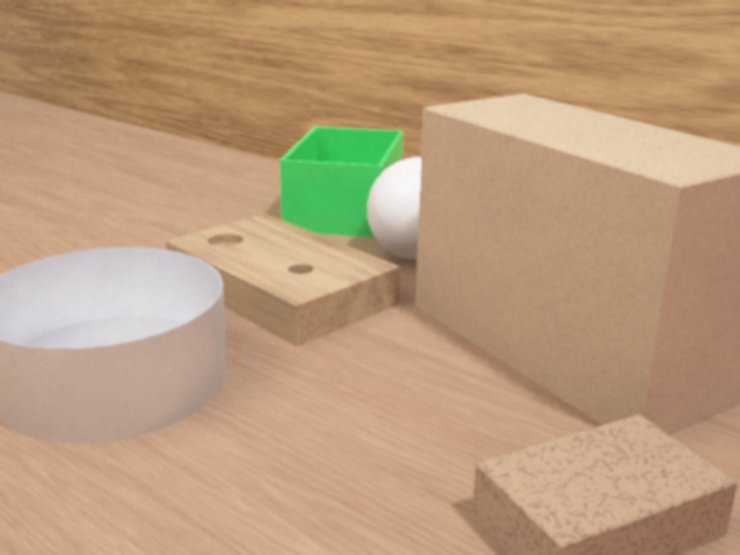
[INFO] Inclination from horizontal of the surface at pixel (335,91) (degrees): 90 degrees
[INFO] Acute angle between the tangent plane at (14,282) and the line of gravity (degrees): 0 degrees
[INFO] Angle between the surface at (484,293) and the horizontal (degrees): 90 degrees
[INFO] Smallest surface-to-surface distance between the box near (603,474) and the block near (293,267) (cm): 15.6 cm
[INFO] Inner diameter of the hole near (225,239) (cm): 2.2 cm
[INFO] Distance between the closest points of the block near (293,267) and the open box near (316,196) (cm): 3.2 cm
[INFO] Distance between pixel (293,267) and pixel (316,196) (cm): 11.9 cm
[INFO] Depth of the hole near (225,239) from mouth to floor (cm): 0.6 cm
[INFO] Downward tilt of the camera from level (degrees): 23 degrees
